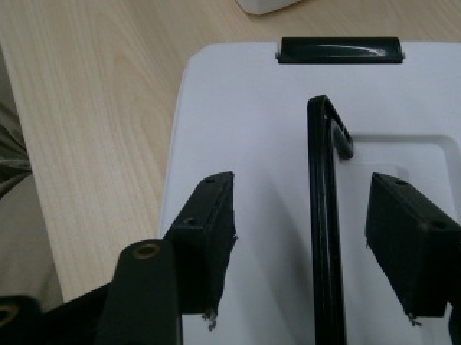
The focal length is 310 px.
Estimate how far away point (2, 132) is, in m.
0.325
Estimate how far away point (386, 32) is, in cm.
21.6
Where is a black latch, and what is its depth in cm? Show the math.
Pixel: (340, 51)
Edges: (280, 51), (401, 51)
Size in pixels = 401 - 280 = 121 px
True size ~ 6.6 cm
Distance = focal length * true size / size in pixels = 310 * 6.6 / 121 = 16.9 cm
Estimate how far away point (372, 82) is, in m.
0.167
